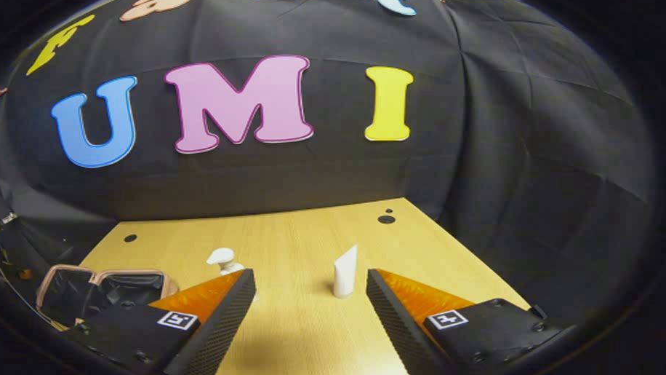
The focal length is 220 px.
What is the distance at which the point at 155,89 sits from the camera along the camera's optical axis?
1.200 feet

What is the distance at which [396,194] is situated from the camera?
814 millimetres

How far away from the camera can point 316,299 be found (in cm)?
38.3

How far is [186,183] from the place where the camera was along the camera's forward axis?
54.7cm

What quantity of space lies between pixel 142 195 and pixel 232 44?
0.594 metres

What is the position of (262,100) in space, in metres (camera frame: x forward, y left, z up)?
(0.507, 0.173, 0.258)

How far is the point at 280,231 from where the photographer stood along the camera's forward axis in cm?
61.7

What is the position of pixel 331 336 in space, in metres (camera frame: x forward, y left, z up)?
(0.295, -0.007, -0.289)

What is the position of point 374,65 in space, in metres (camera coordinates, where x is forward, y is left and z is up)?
(0.546, -0.135, 0.412)

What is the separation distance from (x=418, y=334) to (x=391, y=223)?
62.4 cm

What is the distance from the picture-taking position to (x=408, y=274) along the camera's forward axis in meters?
0.446

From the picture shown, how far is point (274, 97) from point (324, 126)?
169mm

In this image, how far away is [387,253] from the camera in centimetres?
52.7

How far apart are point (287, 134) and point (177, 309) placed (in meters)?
0.563

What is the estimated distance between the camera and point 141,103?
0.364 meters

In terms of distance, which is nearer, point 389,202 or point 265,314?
point 265,314

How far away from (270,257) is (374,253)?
0.262 metres

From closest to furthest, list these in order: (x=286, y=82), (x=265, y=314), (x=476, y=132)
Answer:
(x=265, y=314) < (x=286, y=82) < (x=476, y=132)

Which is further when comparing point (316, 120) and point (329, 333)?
point (316, 120)

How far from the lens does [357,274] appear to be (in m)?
0.455

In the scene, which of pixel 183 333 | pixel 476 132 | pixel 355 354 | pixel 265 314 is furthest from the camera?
pixel 476 132

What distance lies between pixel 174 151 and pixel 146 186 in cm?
18.0

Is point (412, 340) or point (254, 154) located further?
point (254, 154)
